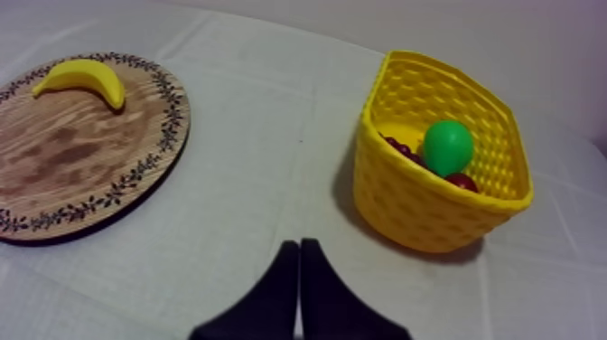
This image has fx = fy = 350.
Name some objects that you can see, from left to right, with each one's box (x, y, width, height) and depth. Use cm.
- round wooden board: [0, 52, 190, 189], 29.4 cm
- yellow banana: [33, 59, 92, 50], 34.9 cm
- yellow basket: [353, 52, 180, 200], 27.7 cm
- purple grape bunch: [385, 137, 41, 31], 36.7 cm
- green ball: [423, 120, 50, 57], 38.3 cm
- red fruit: [444, 173, 34, 20], 36.9 cm

